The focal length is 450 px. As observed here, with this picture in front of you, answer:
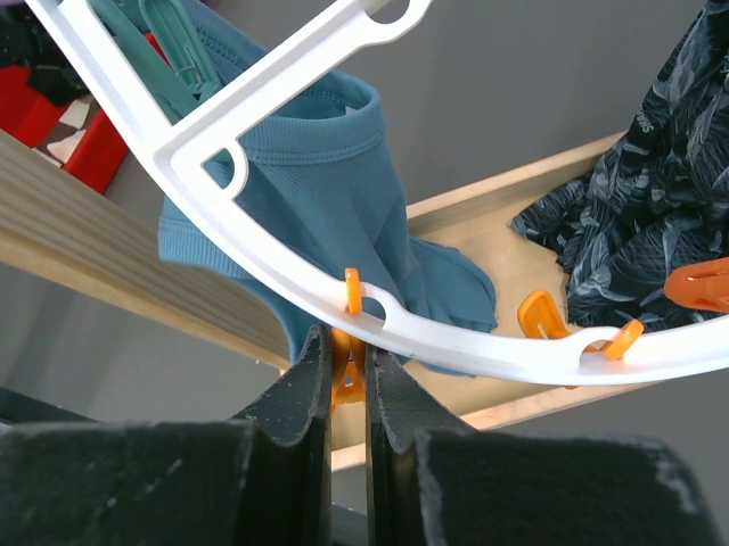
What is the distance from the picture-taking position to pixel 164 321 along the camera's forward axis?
25.6 centimetres

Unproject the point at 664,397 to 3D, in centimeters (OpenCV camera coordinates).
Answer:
(27.9, 11.2, 40.9)

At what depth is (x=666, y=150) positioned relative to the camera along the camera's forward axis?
337 mm

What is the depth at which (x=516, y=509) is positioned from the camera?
0.102ft

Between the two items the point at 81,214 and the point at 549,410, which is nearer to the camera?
the point at 81,214

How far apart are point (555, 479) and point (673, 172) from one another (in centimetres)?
39.0

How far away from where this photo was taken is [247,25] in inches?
28.44

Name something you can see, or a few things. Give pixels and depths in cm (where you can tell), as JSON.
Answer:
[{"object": "blue garment", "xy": [330, 195]}, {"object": "dark patterned cloth", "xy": [649, 195], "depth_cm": 37.6}, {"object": "orange peg", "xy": [343, 385]}]

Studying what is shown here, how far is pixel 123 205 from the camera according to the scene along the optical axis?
25.47 inches

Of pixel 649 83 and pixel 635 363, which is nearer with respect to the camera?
pixel 635 363

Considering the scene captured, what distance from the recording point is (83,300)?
0.61m

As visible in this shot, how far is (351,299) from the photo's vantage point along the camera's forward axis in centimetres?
12.1

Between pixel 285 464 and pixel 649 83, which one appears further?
pixel 649 83

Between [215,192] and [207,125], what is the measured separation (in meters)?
0.02

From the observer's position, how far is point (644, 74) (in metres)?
0.53

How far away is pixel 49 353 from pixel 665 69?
2.428ft

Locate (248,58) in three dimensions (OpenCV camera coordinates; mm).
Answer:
(-46, -88, 177)

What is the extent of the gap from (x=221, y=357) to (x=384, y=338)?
0.45m
